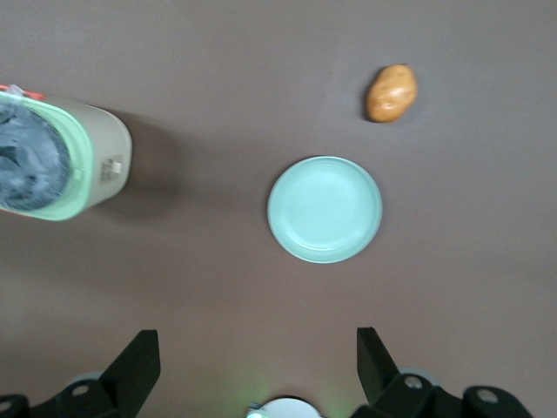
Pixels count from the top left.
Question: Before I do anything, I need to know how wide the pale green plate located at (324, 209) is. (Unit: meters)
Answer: Best guess: 0.203 m.

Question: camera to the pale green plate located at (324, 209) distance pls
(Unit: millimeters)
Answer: It's 613 mm away.

